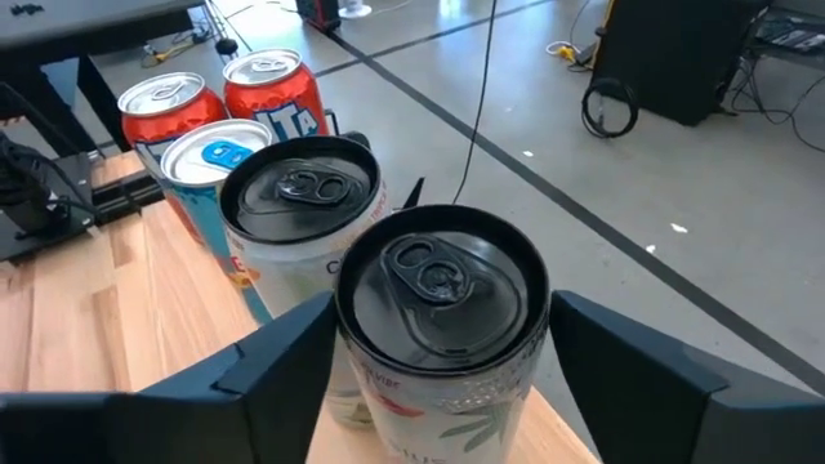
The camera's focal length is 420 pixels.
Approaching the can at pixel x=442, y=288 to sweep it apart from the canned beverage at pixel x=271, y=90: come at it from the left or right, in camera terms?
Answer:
left
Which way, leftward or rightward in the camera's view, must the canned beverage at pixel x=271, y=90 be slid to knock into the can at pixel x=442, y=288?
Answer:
rightward
